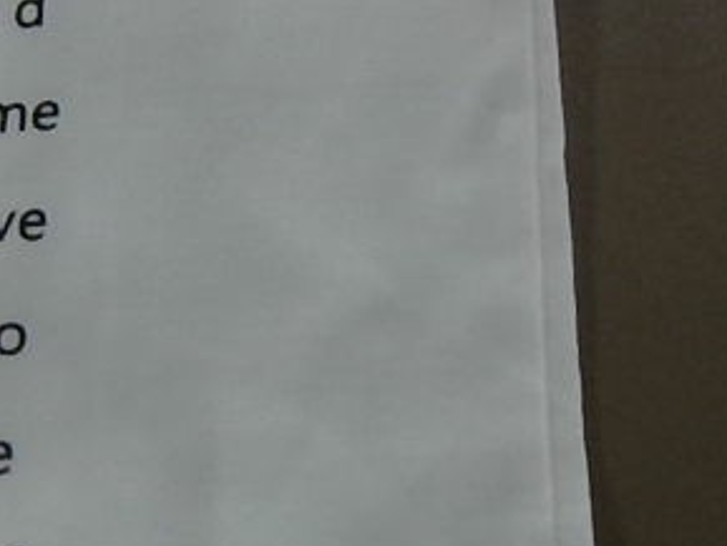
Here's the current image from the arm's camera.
the spot at (247, 449) distance from viewpoint: 22.5 centimetres
the spot at (489, 8) depth (from camera): 23.2 centimetres
the spot at (139, 356) z distance from camera: 23.1 centimetres
direct distance the spot at (247, 449)–the spot at (693, 464): 8.3 centimetres
the spot at (509, 486) z-depth: 21.6 centimetres
depth to the spot at (313, 393): 22.5 centimetres
direct distance the spot at (489, 8)–the spot at (705, 179): 5.5 centimetres
